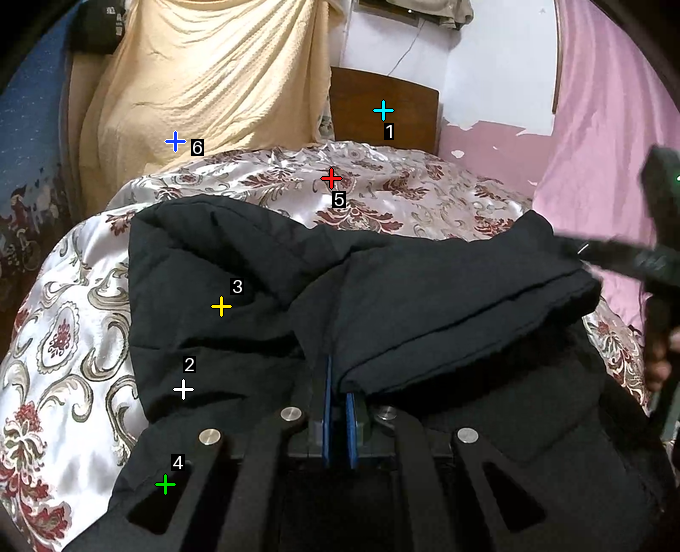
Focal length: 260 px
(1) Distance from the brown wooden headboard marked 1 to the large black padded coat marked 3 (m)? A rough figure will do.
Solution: 1.56
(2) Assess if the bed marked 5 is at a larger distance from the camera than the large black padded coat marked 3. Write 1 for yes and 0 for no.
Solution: 1
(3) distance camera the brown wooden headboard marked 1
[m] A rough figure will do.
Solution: 1.23
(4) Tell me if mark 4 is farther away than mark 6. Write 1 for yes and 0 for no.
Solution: 0
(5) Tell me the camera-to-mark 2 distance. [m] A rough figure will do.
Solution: 0.12
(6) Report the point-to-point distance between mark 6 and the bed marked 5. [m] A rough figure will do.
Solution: 0.66
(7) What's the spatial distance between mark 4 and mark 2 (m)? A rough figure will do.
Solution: 0.09
